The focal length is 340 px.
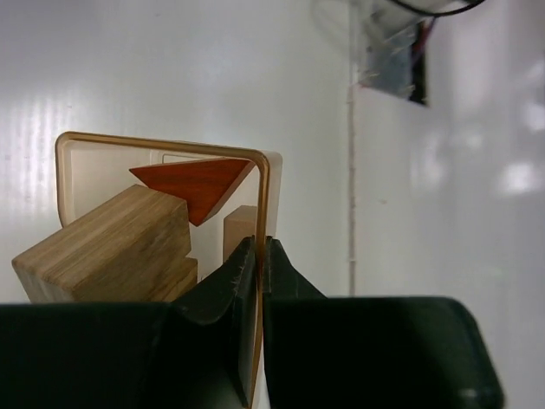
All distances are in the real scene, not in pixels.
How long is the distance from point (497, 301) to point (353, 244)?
0.300m

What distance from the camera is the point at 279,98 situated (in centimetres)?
30.6

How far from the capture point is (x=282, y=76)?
30.9 cm

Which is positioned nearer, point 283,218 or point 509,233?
point 283,218

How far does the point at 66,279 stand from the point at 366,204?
297mm

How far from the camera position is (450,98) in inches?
17.63

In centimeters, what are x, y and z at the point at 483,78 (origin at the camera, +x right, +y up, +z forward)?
(31.5, 18.9, 50.0)

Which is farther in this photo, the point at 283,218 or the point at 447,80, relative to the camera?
the point at 447,80

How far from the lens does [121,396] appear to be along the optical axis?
30 millimetres

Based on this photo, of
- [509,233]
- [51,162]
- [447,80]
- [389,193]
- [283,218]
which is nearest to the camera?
[51,162]

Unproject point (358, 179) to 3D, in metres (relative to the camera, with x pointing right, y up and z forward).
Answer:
(0.088, 0.025, 0.348)

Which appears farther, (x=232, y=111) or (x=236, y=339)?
(x=232, y=111)

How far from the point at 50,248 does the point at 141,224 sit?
0.031m

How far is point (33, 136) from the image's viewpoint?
0.208 meters

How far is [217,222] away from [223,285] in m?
0.089

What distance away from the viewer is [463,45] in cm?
47.5

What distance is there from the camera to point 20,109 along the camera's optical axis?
20.5cm

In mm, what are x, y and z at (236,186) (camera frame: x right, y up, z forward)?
(-18, 9, 166)

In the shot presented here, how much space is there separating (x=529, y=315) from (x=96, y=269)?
655 mm

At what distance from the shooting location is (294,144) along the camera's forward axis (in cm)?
31.2

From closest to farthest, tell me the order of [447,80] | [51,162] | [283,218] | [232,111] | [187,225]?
[187,225]
[51,162]
[232,111]
[283,218]
[447,80]

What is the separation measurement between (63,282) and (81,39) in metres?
0.190

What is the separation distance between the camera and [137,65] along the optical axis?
0.242 meters
